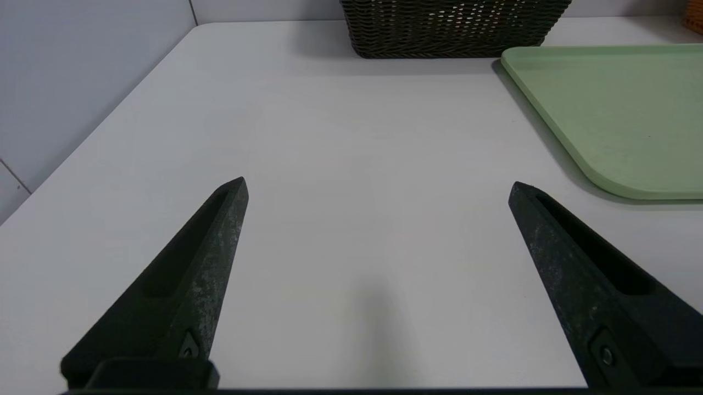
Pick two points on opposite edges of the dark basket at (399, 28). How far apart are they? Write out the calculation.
Real size ≈ 24.1 cm
Edges: (349, 29), (550, 29)
Size in pixels = 550 - 349 = 201 px
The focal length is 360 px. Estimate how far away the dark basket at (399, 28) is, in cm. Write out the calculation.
Distance = focal length · real size / size in pixels = 360 · 24.1 / 201 = 43.2 cm
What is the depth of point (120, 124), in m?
0.345
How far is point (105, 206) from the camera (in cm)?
25.9
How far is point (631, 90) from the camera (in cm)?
36.4
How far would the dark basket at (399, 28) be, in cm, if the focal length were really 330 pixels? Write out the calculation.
Distance = focal length · real size / size in pixels = 330 · 24.1 / 201 = 39.6 cm
